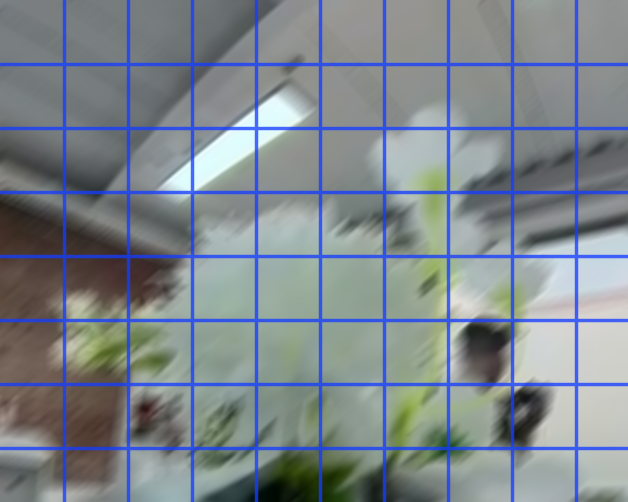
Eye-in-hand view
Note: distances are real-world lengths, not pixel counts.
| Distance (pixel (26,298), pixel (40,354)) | 1.5 feet. |
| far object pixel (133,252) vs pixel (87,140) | Pixel (133,252). |
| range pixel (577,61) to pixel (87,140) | 10.6 feet. |
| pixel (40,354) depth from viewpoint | 7.7 feet. |
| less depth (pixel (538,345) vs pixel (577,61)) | Pixel (577,61). |
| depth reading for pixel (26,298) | 7.8 feet. |
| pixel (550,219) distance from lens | 7.4 feet. |
